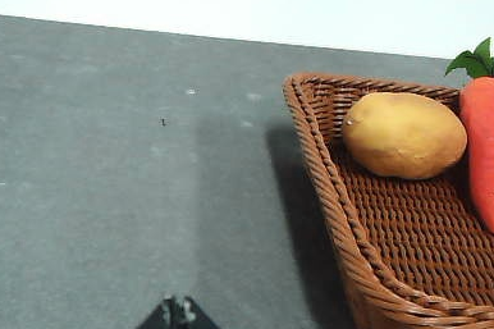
With respect to the camera, is the wicker basket at [420, 319] moved farther or closer when it's brought to the carrot?
Options: farther | closer
Answer:
farther
What depth direction, closer to the camera or farther from it, takes the potato to the wicker basket at [420, 319]?
Options: closer | farther
Answer:
closer
Fingers open to 20 centimetres. Is the potato narrow enough for them?
Options: Yes | No
Answer:
Yes
If you use the potato as a reference, is the carrot on the left or the right in the photo?
Options: right | left
Answer:
right
The wicker basket at [420, 319] stays where it is. Does the carrot need to move up or down in the image to get there?
Options: up | down
Answer:
down
vertically in the picture, does the wicker basket at [420, 319] go down or up to reach the potato?
Options: up | down
Answer:
up
Would the wicker basket at [420, 319] have to shift to the right or to the left to be centred horizontally in the shot?
Options: left | right
Answer:
left
